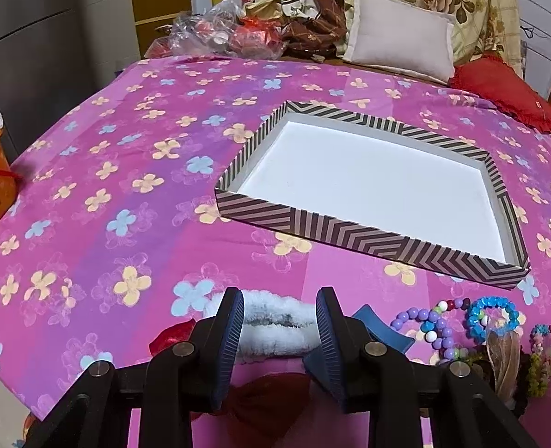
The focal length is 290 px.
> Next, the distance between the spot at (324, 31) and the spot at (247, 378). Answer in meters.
approx. 0.979 meters
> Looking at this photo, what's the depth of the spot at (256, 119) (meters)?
approx. 0.445 meters
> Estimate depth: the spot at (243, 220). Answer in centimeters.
approx. 28.5 centimeters
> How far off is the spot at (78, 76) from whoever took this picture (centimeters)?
approx. 97.8 centimeters
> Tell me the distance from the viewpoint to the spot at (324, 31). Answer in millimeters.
approx. 781 millimeters
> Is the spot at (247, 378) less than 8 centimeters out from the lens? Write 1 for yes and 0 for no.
0
